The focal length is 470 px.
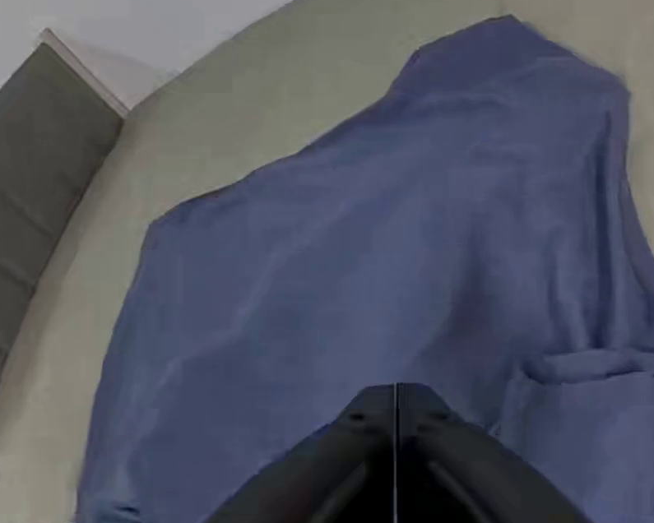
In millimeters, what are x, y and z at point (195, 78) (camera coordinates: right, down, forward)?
(-343, -450, 1094)

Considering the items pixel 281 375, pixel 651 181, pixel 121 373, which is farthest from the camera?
pixel 121 373

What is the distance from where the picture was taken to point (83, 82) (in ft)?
4.042

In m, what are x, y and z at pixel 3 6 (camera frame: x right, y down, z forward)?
(-1.028, -0.722, 1.077)

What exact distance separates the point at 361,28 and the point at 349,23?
56 mm

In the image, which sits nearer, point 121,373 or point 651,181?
point 651,181

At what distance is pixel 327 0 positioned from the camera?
0.883 metres

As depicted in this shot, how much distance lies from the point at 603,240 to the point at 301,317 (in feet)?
0.885

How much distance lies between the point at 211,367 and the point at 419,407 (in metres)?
0.408

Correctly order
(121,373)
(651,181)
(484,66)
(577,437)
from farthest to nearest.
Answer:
1. (121,373)
2. (484,66)
3. (651,181)
4. (577,437)

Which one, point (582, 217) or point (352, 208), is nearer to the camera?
point (582, 217)

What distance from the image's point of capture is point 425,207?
1.364ft

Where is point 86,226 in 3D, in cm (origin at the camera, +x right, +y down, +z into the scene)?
(-54.3, -6.4, 97.2)

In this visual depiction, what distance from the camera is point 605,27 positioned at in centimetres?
39.5

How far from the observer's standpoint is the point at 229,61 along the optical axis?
100.8cm

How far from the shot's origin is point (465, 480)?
73 millimetres

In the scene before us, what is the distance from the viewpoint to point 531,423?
0.269m

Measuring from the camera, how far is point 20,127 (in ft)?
3.389

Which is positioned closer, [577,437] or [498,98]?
[577,437]

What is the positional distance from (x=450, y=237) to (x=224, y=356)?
0.255m

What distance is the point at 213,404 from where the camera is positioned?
44.6 cm

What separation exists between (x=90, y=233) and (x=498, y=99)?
84.9 centimetres

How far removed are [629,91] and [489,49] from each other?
7.55 inches
